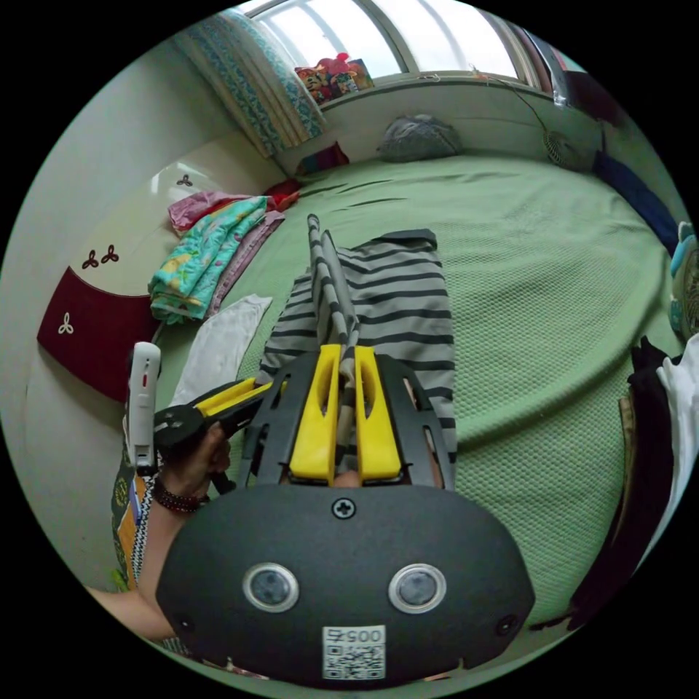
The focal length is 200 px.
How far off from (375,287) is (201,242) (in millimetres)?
696

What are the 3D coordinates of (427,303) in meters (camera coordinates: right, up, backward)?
(0.103, 0.069, -0.261)

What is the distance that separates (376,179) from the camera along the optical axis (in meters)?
0.656

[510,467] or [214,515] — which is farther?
[510,467]

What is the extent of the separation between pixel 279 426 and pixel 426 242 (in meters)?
0.365

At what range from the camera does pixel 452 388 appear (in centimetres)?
21.3

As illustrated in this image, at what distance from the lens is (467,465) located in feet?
0.589

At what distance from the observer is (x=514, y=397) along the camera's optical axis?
18.8cm

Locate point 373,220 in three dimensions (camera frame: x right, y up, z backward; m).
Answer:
(0.058, 0.350, -0.467)

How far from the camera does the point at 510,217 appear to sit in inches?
12.59

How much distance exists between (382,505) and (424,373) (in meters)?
0.202

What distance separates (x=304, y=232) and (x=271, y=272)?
0.620ft

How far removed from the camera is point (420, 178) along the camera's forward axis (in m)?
0.554

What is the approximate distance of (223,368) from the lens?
0.382 m

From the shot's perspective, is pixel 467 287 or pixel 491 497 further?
pixel 467 287

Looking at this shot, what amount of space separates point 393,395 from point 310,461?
0.142 ft

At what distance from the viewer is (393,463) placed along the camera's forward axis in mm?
62

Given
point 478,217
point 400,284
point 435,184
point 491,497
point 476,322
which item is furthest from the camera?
point 435,184

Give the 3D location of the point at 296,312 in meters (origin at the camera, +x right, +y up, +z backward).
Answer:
(-0.090, 0.071, -0.325)

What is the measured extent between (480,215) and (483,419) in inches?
17.73

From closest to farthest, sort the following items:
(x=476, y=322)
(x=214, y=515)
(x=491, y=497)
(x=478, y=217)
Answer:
(x=214, y=515)
(x=491, y=497)
(x=476, y=322)
(x=478, y=217)

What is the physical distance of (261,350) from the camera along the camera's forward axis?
35.8 centimetres
